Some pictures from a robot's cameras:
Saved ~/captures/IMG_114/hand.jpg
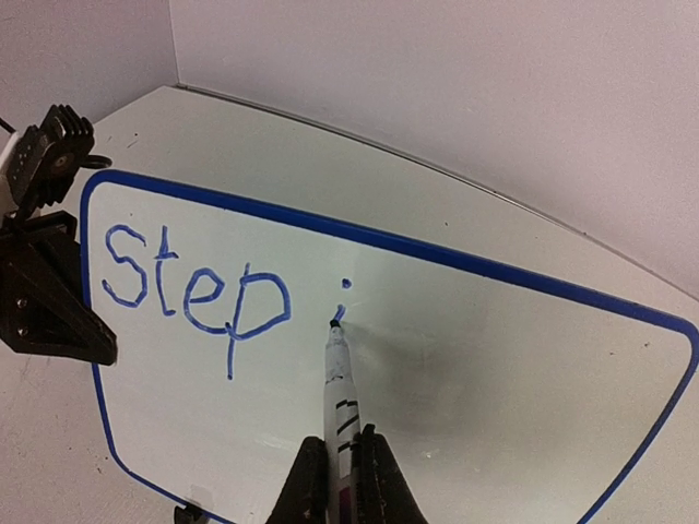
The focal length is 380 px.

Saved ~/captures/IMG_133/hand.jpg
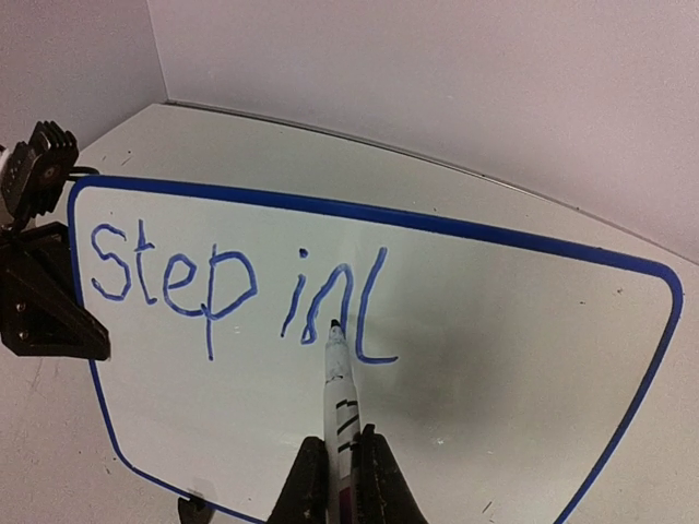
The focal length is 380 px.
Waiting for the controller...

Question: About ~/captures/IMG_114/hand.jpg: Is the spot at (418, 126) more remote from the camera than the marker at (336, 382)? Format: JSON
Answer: {"result": true}

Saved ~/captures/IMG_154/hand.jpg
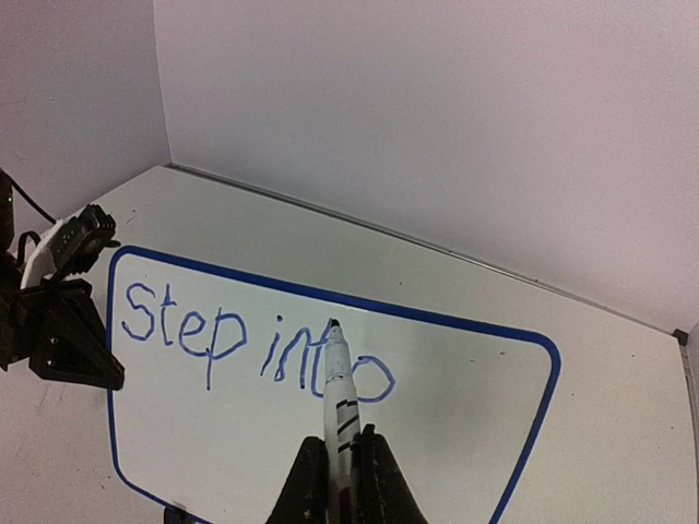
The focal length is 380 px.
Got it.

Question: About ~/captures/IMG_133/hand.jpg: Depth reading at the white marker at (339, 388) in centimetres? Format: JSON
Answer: {"result_cm": 10.6}

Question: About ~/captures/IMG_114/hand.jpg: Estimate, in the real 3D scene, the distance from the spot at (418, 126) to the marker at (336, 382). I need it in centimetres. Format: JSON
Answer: {"result_cm": 49.7}

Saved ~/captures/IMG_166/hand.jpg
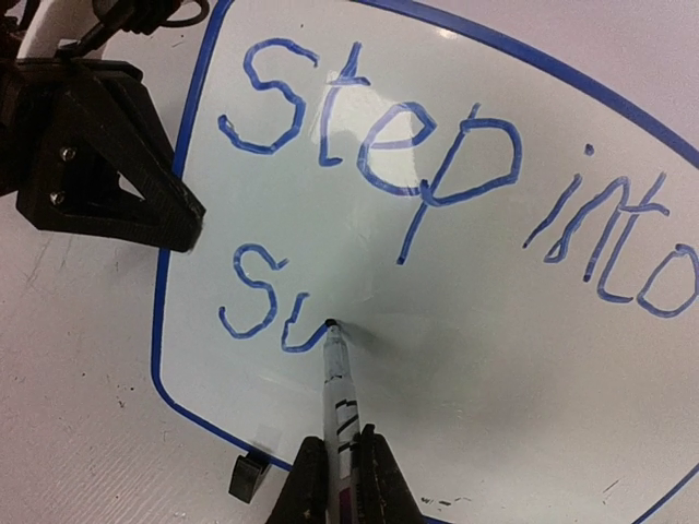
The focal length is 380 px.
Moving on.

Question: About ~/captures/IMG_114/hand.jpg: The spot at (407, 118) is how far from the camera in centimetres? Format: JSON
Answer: {"result_cm": 52.8}

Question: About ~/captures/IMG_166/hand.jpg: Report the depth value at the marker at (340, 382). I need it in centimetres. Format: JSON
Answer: {"result_cm": 10.5}

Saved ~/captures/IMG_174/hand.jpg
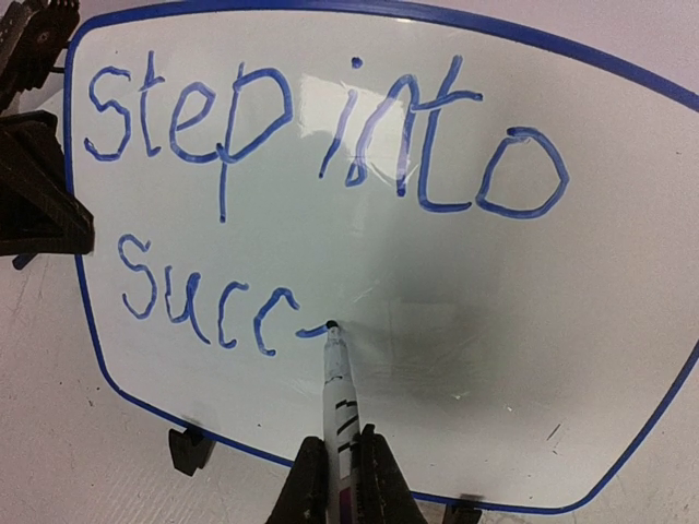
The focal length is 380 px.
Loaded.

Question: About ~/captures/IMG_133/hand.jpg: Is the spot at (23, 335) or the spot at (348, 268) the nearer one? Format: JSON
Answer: {"result": "spot at (348, 268)"}

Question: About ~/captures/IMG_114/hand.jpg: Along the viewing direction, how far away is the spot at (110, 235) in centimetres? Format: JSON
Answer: {"result_cm": 15.2}

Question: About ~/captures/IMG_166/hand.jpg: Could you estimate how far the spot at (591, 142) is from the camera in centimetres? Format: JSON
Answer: {"result_cm": 9.5}

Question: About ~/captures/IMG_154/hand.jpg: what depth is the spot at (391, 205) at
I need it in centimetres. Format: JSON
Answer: {"result_cm": 63.1}

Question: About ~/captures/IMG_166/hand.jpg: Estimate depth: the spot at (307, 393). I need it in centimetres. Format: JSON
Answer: {"result_cm": 15.4}

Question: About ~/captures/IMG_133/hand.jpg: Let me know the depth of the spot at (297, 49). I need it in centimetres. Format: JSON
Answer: {"result_cm": 53.1}

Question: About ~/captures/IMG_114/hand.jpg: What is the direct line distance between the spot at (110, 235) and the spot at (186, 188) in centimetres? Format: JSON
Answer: {"result_cm": 5.1}

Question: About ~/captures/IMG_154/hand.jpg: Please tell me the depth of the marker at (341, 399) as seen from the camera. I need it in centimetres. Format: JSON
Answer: {"result_cm": 10.3}

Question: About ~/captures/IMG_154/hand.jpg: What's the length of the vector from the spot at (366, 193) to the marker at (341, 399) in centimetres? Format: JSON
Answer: {"result_cm": 56.6}

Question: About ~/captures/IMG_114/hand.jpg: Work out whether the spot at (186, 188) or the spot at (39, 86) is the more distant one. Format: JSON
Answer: {"result": "spot at (39, 86)"}

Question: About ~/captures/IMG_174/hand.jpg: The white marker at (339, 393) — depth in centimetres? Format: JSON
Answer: {"result_cm": 10.2}

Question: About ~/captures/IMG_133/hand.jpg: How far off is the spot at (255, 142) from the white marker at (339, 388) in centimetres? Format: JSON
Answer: {"result_cm": 52.2}

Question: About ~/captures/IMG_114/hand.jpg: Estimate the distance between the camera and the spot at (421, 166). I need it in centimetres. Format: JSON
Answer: {"result_cm": 51.5}

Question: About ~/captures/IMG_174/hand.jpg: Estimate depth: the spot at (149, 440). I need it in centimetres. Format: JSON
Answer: {"result_cm": 20.4}

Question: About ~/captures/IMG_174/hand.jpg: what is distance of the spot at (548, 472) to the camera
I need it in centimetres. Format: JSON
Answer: {"result_cm": 14.6}

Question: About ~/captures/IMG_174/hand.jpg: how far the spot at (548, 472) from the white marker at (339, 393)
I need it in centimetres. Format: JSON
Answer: {"result_cm": 13.0}

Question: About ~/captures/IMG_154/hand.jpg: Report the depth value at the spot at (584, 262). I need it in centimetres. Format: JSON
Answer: {"result_cm": 50.1}

